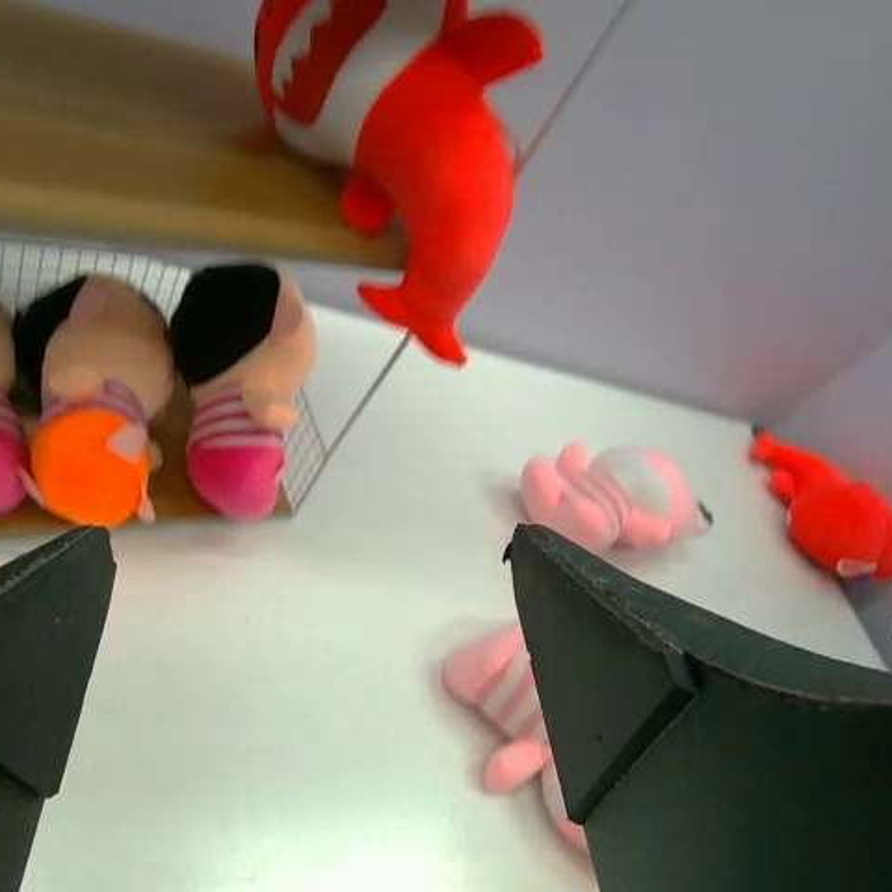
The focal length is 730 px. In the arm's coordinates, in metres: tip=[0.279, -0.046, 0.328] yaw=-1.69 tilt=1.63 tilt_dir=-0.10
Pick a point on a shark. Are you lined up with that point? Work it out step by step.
Shark: pixel (400, 131)
Where the gripper would land if lowered vertically: (83, 882)
Gap right in the picture ≈ 0.040 m
Gap up in the picture ≈ 0.240 m
Picture right, in the arm's axes = (cos(yaw), sin(yaw)) = (cos(-1.69), sin(-1.69)) = (-0.119, -0.993)
Picture up, in the arm's axes = (-sin(yaw), cos(yaw)) = (0.993, -0.119)
Move = gap right · picture right + gap up · picture up = 0.040 · (-0.119, -0.993) + 0.240 · (0.993, -0.119) = (0.234, -0.068) m
Target = tip + move = (0.279, -0.046) + (0.234, -0.068) = (0.513, -0.114) m
Length of the move = √(0.234² + (-0.068)²) = 0.244 m
Lined up (within 0.02 m)? 0.244 ≥ 0.02, so no
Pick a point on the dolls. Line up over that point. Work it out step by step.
Dolls: pixel (93, 419)
Where the gripper would land if lowered vertically: (83, 882)
Gap right in the picture ≈ -0.057 m
Gap up in the picture ≈ 0.211 m
Picture right, in the arm's axes = (cos(yaw), sin(yaw)) = (cos(-1.69), sin(-1.69)) = (-0.119, -0.993)
Picture up, in the arm's axes = (-sin(yaw), cos(yaw)) = (0.993, -0.119)
Move = gap right · picture right + gap up · picture up = -0.057 · (-0.119, -0.993) + 0.211 · (0.993, -0.119) = (0.216, 0.031) m
Target = tip + move = (0.279, -0.046) + (0.216, 0.031) = (0.495, -0.015) m
Length of the move = √(0.216² + 0.031²) = 0.218 m
Lined up to begin with (within 0.02 m)? 0.218 ≥ 0.02, so no
